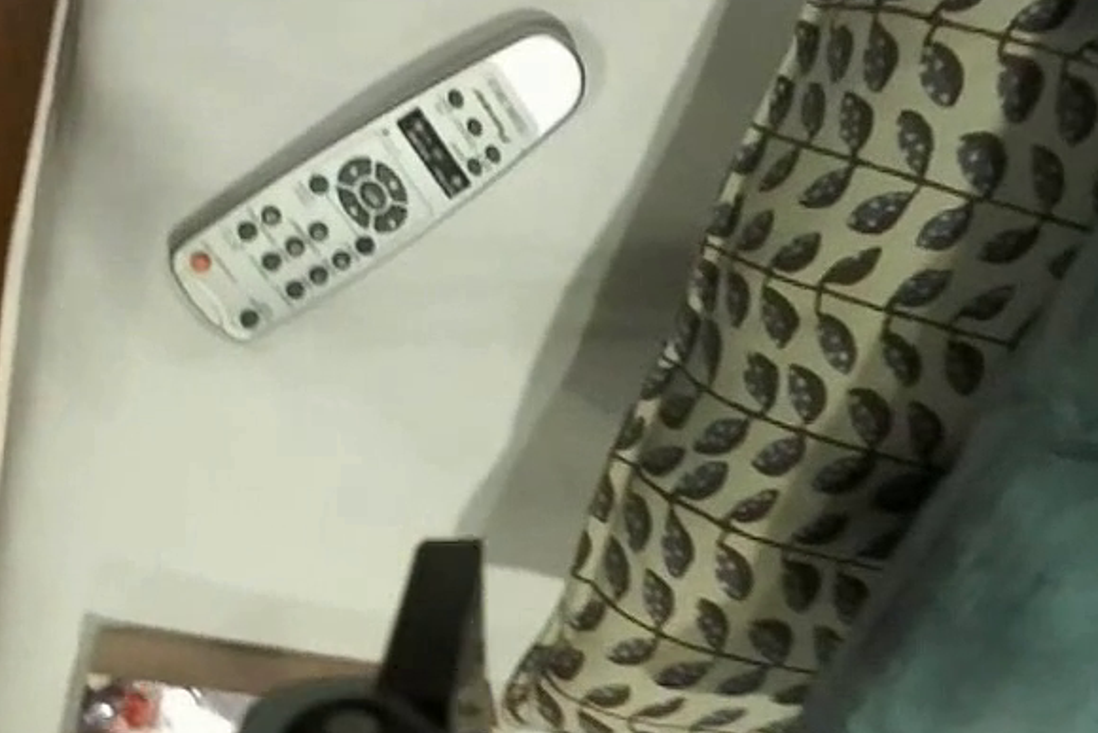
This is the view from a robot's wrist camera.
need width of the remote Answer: The breadth of the remote is about 2 in.
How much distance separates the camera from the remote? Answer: The range from the camera to the remote is 21 in.
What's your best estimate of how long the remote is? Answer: A ruler laid along the remote would read about 7 in.
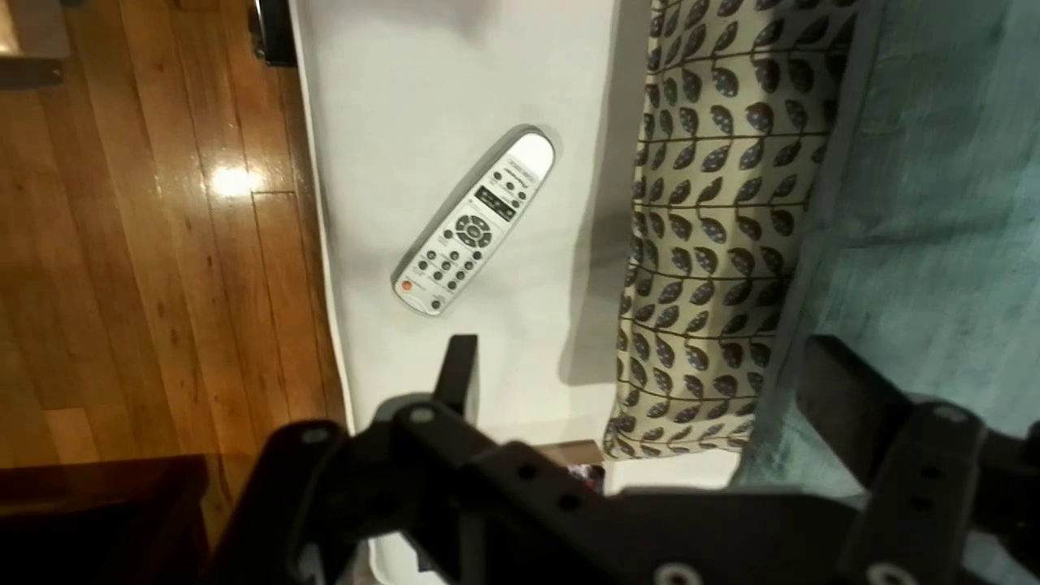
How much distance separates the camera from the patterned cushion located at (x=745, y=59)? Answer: The range from the camera to the patterned cushion located at (x=745, y=59) is 14 in.
